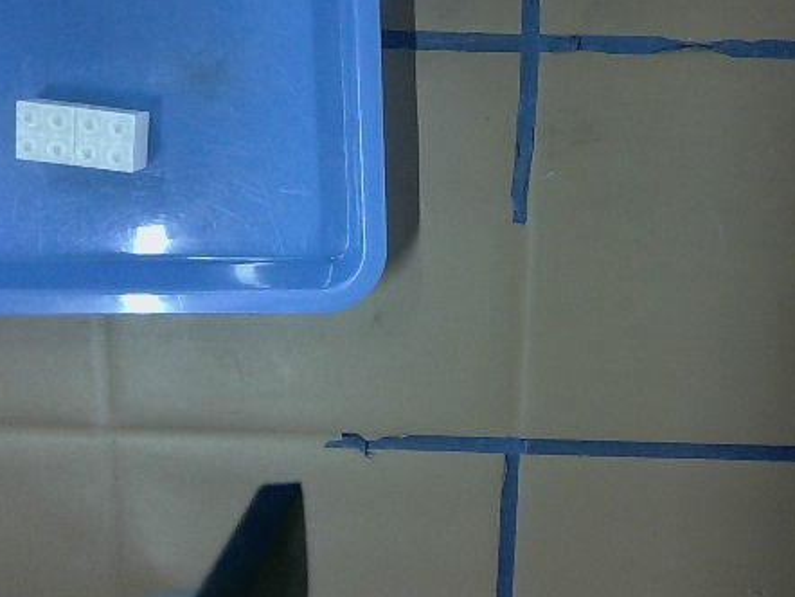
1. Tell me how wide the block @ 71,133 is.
About 3.3 centimetres.
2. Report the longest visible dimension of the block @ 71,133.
About 6.9 centimetres.
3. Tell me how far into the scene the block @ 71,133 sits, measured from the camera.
About 45.0 centimetres.
